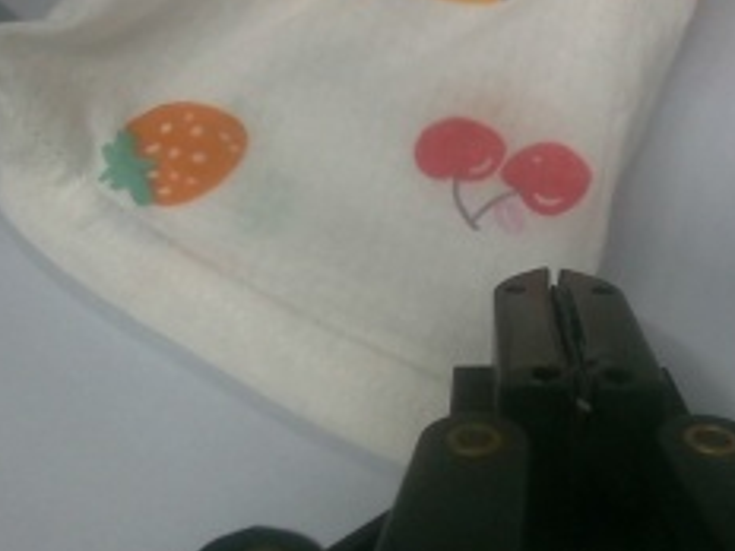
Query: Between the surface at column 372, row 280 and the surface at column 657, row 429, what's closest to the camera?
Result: the surface at column 657, row 429
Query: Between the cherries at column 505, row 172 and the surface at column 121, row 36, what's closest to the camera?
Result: the cherries at column 505, row 172
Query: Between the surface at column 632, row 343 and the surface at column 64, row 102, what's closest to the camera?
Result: the surface at column 632, row 343
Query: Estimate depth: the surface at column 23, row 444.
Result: around 13.0 cm
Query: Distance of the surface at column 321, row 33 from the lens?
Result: around 13.5 cm
